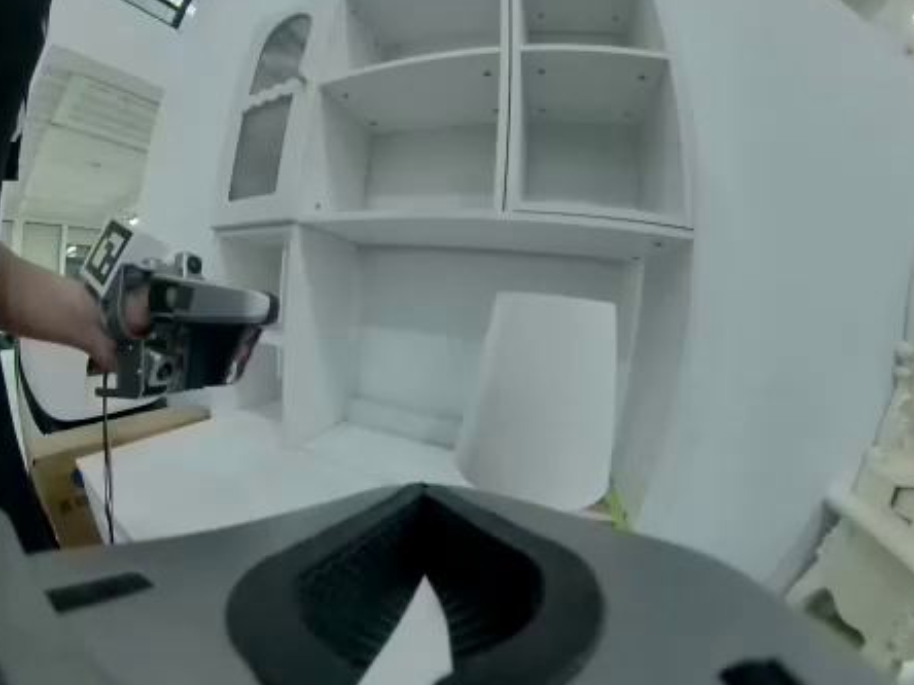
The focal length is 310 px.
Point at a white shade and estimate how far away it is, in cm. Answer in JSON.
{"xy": [536, 439], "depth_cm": 23.5}
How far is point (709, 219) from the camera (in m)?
0.37
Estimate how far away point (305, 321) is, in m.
0.65
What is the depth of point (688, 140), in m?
0.36
